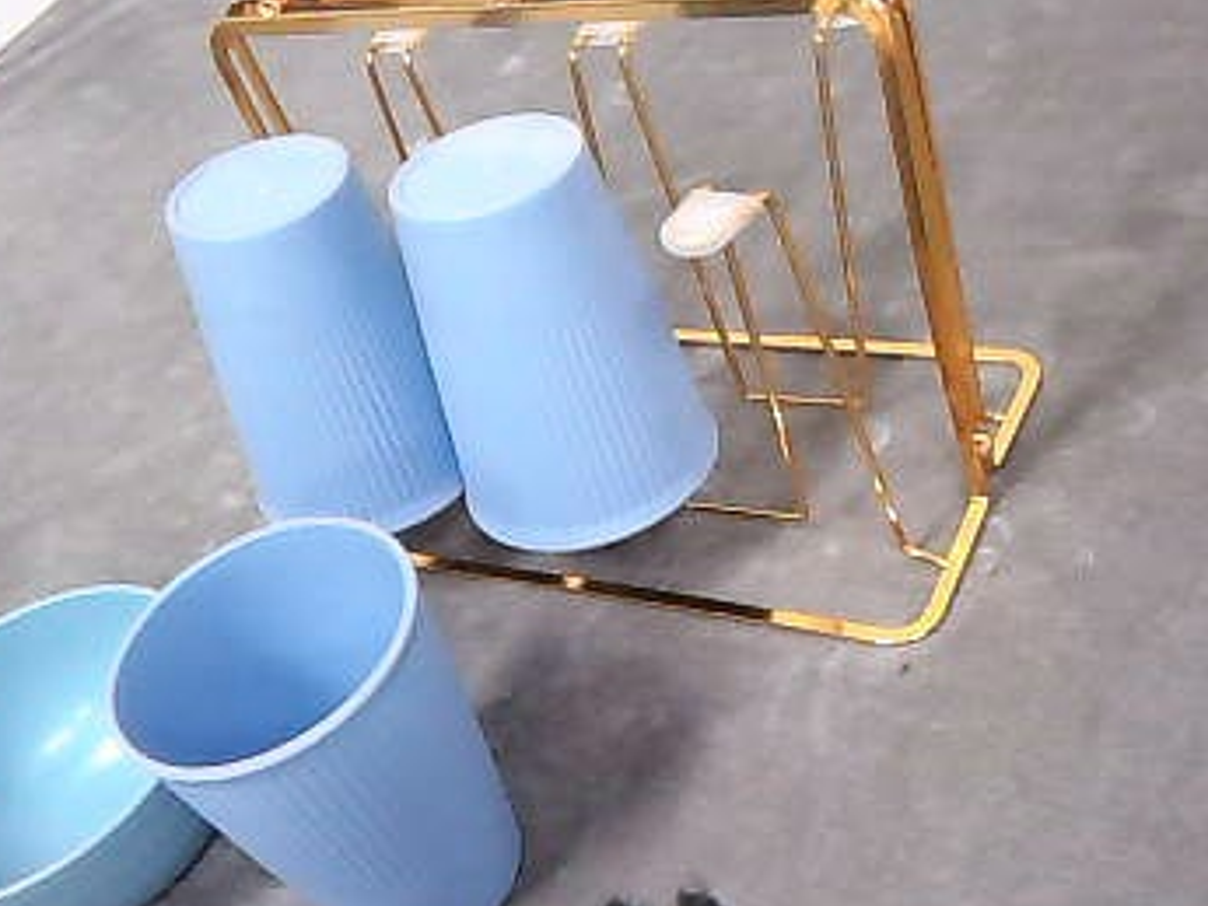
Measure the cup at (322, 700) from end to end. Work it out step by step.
Actual span ≈ 12.2 cm
Edge pixels: (184, 574), (514, 876)
Span in pixels = √((514 - 184)² + (876 - 574)²) = 447 px
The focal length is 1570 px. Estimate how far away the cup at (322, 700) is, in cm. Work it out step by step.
Distance = focal length × actual span / span in pixels = 1570 × 12.2 / 447 = 42.9 cm
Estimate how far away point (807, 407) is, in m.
0.549
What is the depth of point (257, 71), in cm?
51.0
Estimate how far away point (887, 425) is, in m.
0.530
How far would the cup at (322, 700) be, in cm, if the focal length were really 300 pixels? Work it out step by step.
Distance = focal length × actual span / span in pixels = 300 × 12.2 / 447 = 8.2 cm
